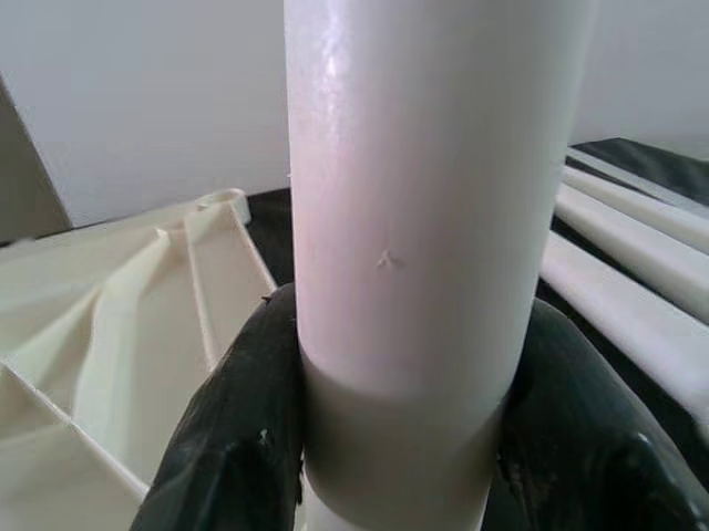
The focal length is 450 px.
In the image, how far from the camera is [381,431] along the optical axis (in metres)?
0.065

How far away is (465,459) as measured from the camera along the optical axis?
0.067 m

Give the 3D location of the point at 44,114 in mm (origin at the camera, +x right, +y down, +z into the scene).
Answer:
(-404, -186, 572)

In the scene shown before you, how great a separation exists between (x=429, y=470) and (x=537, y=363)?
0.023 metres

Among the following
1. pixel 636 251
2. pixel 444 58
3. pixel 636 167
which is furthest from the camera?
pixel 636 167

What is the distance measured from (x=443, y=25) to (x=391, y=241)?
0.025 meters

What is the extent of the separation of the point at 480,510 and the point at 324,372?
40 mm

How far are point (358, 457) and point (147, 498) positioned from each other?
2.9cm

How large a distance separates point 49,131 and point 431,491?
2.266 ft

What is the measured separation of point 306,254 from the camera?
0.063m

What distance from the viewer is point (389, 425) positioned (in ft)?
0.209

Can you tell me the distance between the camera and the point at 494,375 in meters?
0.062

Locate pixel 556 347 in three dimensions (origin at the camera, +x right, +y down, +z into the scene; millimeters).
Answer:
(29, 13, 64)

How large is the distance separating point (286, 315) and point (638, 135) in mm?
698

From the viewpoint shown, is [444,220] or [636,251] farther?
[636,251]

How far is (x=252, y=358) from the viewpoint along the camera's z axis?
0.211ft

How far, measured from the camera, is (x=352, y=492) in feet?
0.233

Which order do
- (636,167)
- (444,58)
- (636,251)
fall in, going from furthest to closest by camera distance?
(636,167) → (636,251) → (444,58)

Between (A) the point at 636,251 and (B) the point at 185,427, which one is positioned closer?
(B) the point at 185,427

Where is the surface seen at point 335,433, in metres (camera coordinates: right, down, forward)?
(-0.003, 0.027, 0.068)

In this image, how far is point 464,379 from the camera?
2.38 inches

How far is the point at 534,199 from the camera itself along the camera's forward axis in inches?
2.22

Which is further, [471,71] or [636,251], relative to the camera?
[636,251]
